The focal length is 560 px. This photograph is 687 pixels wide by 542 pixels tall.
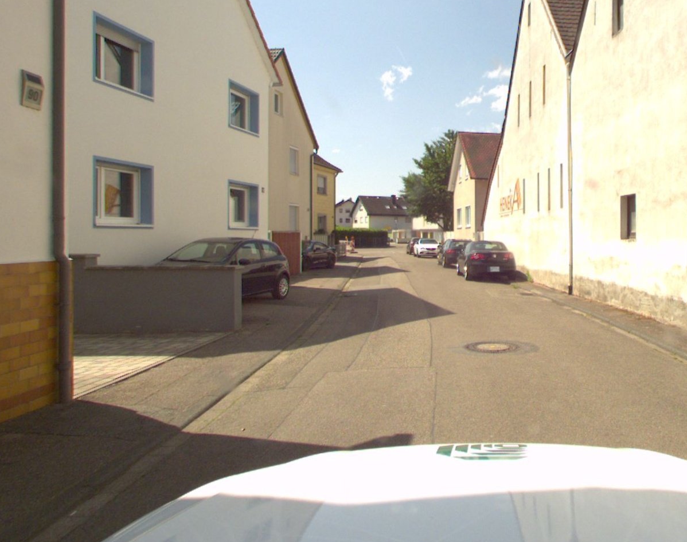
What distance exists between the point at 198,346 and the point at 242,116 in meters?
11.4

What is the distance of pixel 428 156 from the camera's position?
1980 inches

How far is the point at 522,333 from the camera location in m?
8.22

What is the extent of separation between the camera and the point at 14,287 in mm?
5404

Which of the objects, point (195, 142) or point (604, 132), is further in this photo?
point (195, 142)

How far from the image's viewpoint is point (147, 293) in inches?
401

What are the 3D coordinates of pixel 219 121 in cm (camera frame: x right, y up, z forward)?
(-316, 409, 1625)

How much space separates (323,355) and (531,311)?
16.0ft

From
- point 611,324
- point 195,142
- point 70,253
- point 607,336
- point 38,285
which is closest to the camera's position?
point 38,285

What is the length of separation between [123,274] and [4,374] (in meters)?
4.94

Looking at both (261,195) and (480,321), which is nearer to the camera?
(480,321)

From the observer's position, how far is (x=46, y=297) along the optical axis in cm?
575

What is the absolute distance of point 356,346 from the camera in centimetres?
807

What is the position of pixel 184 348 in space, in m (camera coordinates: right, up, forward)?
(-2.03, -1.03, 8.46)

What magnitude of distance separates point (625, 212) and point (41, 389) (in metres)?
9.83

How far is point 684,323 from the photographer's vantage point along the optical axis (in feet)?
26.3

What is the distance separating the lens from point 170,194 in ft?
47.5

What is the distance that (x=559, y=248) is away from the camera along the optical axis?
14715 millimetres

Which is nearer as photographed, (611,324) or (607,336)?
(607,336)

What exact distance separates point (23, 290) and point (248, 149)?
1278 centimetres

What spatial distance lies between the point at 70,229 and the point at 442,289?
1112cm

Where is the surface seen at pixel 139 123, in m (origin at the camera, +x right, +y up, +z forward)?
(-4.23, 3.22, 13.38)

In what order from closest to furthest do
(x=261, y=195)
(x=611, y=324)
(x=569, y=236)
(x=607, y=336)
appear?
(x=607, y=336)
(x=611, y=324)
(x=569, y=236)
(x=261, y=195)
